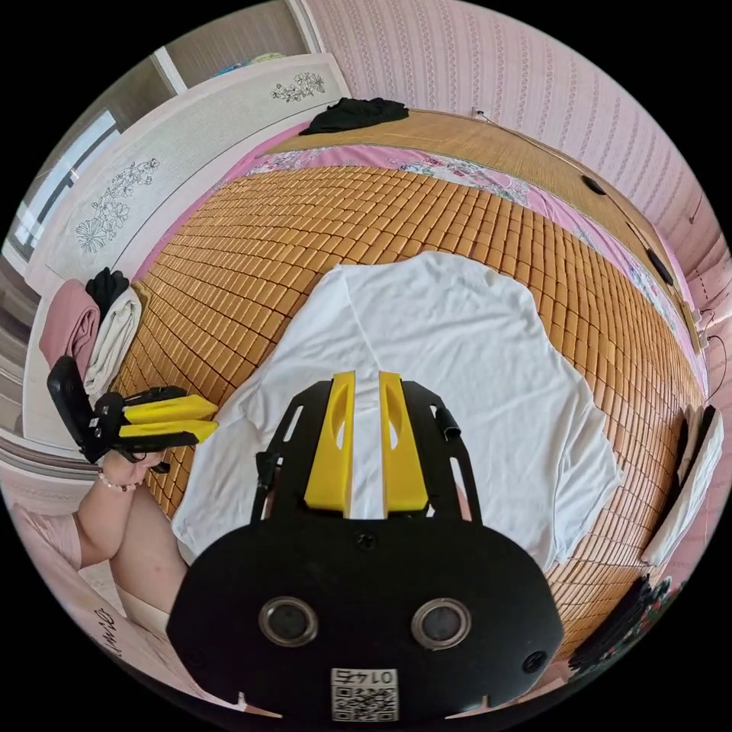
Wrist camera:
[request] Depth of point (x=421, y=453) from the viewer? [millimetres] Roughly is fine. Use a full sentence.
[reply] By my estimate, point (x=421, y=453) is 72 millimeters from the camera.
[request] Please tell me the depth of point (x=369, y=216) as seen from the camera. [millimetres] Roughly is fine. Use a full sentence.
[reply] Along the camera's viewing axis, point (x=369, y=216) is 322 millimeters out.
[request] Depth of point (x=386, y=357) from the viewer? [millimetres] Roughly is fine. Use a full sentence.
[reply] Point (x=386, y=357) has a depth from the camera of 248 millimeters.
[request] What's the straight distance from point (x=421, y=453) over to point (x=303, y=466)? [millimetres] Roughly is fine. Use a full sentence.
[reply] Point (x=421, y=453) and point (x=303, y=466) are 42 millimeters apart.
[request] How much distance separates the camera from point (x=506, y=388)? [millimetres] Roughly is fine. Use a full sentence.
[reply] Point (x=506, y=388) appears at a camera distance of 219 millimeters.
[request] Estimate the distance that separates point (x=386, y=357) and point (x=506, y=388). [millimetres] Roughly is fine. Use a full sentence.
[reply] The distance of point (x=386, y=357) from point (x=506, y=388) is about 149 millimeters.
